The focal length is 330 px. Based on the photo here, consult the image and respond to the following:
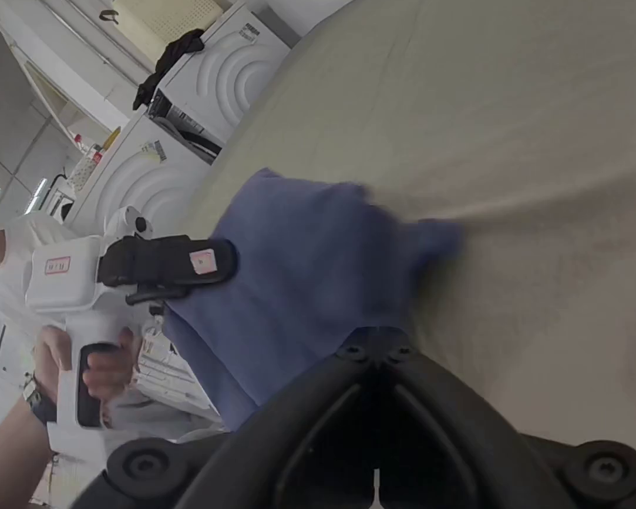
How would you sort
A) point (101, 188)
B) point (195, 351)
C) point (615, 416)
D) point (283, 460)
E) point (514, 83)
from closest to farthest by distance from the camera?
point (283, 460)
point (615, 416)
point (514, 83)
point (195, 351)
point (101, 188)

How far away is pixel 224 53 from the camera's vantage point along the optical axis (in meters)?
1.16

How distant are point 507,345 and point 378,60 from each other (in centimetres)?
43.4

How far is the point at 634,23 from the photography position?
0.372ft

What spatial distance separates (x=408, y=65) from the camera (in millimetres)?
340

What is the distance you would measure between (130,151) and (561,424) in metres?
1.27

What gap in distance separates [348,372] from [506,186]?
0.15 m

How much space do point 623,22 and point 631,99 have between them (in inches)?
3.39

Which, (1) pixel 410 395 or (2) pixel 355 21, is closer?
(1) pixel 410 395

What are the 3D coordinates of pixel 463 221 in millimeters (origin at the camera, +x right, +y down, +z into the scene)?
(86, -18, 185)

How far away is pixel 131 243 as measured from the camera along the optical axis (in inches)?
9.87

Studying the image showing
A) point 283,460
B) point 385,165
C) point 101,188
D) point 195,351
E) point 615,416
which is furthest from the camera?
point 101,188

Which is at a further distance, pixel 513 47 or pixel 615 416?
pixel 513 47

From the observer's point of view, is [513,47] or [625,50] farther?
[513,47]

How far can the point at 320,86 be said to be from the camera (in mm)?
580

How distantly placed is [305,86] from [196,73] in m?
0.70

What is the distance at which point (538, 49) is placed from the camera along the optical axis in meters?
0.18

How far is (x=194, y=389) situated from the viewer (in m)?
1.00

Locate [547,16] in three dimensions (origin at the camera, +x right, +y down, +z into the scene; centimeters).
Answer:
(19.5, -20.1, 18.8)

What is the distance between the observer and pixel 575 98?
145mm

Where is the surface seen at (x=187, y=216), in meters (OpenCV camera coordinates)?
(-0.387, -0.099, 0.941)

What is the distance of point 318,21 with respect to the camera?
4.054 ft

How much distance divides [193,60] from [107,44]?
113.8 centimetres
